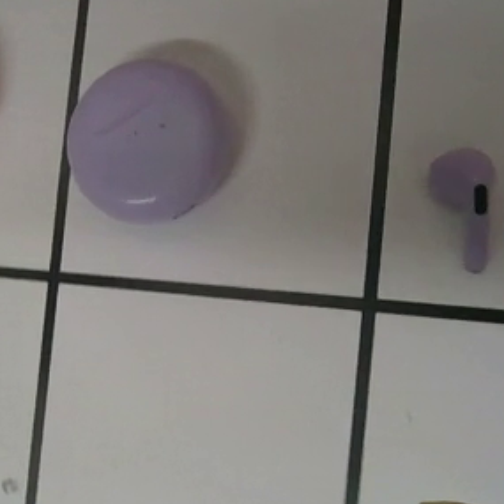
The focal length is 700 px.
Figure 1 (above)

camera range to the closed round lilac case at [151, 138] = 20.0 centimetres
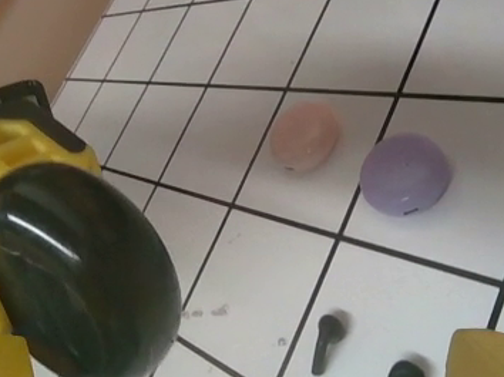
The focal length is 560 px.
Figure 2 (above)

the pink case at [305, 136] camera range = 37.5 centimetres
